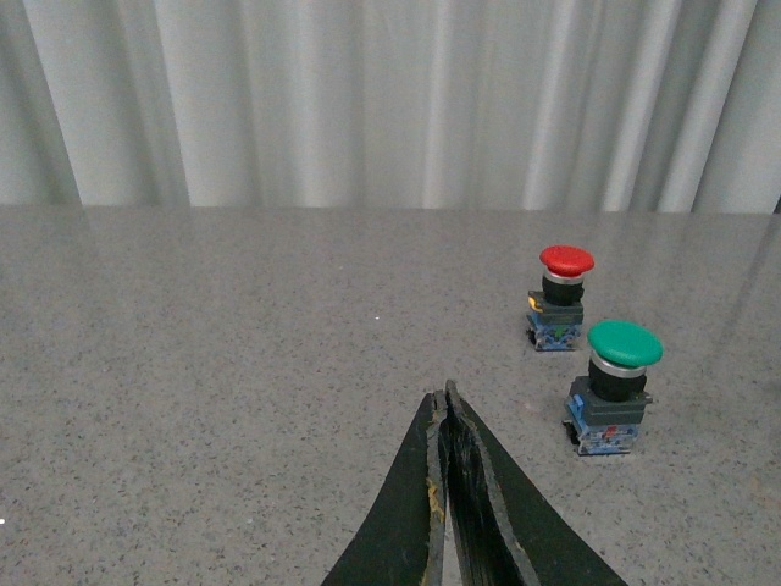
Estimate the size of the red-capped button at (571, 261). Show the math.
Real size: about 3.7 cm
Edge pixels: (542, 261), (593, 261)
Size in pixels = 593 - 542 = 51 px
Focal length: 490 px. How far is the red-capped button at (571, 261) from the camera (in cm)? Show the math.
Distance = focal length * real size / size in pixels = 490 * 3.7 / 51 = 35.5 cm
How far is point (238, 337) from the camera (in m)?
0.397
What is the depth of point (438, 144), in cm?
63.4
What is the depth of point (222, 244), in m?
0.569
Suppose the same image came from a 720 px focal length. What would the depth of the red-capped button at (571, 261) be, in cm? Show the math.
Distance = focal length * real size / size in pixels = 720 * 3.7 / 51 = 52.2 cm
